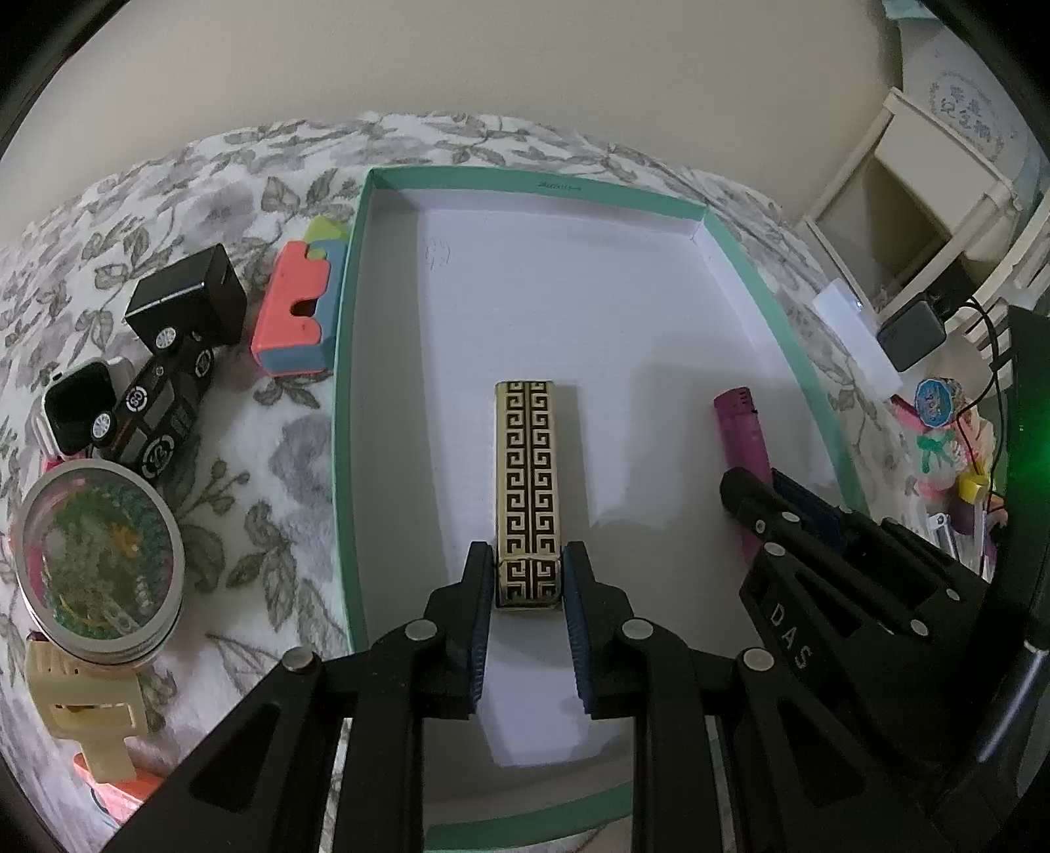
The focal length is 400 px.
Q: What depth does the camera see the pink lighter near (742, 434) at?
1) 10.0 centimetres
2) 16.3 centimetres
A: 2
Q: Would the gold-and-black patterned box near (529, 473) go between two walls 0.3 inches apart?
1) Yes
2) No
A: 2
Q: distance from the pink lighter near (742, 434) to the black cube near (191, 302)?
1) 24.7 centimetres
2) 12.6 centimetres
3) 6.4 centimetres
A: 1
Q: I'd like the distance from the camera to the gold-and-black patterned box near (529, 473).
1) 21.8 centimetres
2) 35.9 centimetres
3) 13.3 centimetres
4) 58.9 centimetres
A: 3
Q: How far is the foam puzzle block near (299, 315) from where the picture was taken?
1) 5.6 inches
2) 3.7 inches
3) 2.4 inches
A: 1
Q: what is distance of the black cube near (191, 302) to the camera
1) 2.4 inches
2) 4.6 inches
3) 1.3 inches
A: 2
